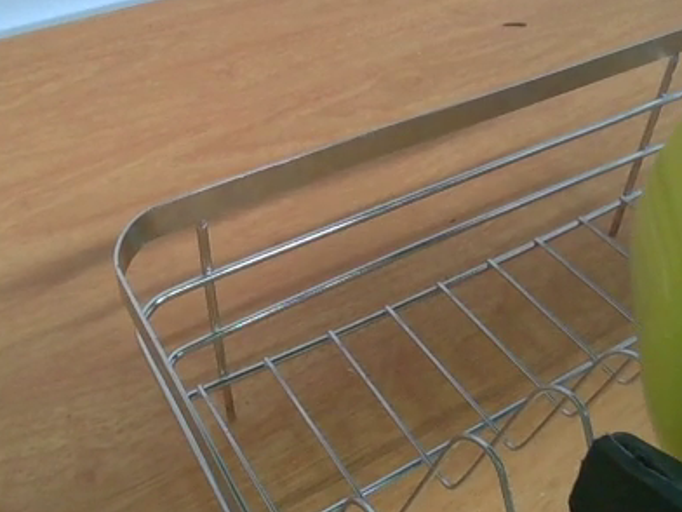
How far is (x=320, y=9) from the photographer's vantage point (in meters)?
0.52

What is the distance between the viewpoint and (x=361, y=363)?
31.1 centimetres

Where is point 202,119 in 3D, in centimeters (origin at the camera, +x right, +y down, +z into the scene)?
(-8.6, -8.5, 41.2)

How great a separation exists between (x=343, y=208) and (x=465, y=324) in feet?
0.30

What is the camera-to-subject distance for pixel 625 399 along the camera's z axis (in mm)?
319

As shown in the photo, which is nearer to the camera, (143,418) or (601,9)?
(143,418)

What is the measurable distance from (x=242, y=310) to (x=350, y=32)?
265 millimetres

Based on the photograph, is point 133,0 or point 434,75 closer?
point 434,75

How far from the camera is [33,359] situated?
0.940 ft

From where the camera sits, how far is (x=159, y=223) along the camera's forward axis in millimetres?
204

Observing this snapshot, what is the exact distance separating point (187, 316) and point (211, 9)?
0.929 ft

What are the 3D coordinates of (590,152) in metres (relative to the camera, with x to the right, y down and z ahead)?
(0.151, -0.064, 0.436)

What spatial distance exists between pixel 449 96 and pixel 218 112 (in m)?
0.15

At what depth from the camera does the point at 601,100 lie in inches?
18.74

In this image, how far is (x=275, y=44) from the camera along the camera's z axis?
0.48 meters

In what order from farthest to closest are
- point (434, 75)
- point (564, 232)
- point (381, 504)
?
point (434, 75)
point (564, 232)
point (381, 504)

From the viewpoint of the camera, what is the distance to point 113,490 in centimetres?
25.6

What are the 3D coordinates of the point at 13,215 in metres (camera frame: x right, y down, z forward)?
(-0.173, -0.021, 0.340)

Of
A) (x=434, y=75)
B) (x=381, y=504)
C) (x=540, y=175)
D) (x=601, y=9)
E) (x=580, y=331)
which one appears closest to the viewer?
(x=381, y=504)

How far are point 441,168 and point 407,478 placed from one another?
19.3 cm

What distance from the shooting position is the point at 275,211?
36.7 centimetres

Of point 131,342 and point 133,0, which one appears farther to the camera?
point 133,0

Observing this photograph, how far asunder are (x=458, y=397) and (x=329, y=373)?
0.06 m
